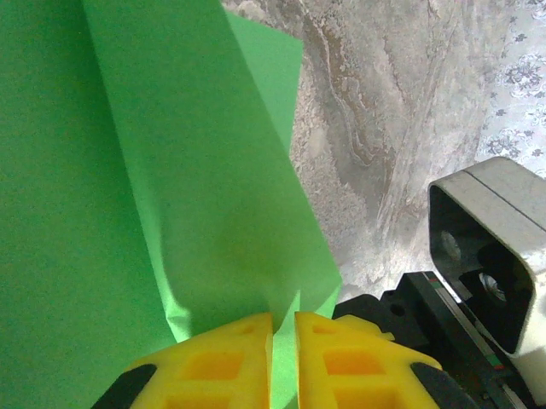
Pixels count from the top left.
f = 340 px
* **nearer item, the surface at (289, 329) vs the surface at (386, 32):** surface at (289, 329)
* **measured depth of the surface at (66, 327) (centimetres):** 6.9
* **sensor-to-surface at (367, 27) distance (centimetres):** 14.3
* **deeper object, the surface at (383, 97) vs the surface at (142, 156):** surface at (383, 97)
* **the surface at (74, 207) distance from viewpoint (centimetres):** 6.5
